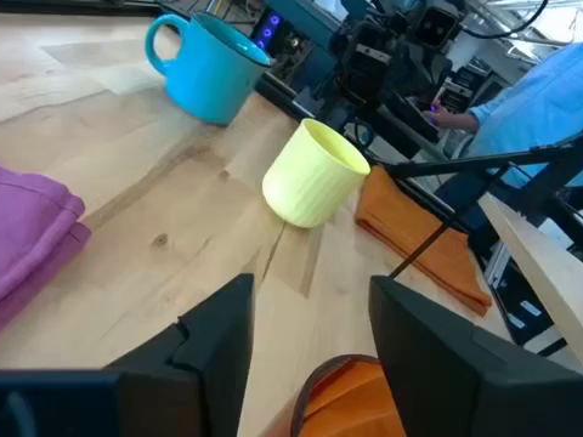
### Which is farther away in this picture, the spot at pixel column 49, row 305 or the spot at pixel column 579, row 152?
spot at pixel column 579, row 152

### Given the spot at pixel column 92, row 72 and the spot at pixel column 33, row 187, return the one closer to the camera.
spot at pixel column 33, row 187

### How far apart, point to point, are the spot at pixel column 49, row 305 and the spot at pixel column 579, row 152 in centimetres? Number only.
78.3

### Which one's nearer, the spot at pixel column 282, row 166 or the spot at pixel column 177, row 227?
spot at pixel column 177, row 227

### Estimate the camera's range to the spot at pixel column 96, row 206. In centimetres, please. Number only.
29.2

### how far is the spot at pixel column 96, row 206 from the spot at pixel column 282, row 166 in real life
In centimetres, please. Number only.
18.9

